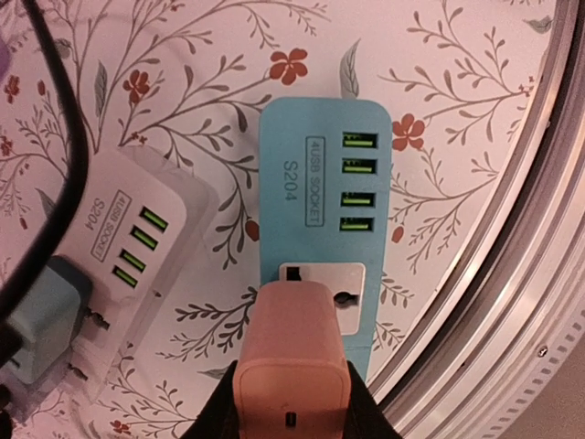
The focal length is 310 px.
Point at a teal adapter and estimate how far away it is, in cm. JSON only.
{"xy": [325, 148], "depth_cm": 10.8}
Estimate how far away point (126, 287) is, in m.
0.121
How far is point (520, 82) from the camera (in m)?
0.128
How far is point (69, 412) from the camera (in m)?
0.184
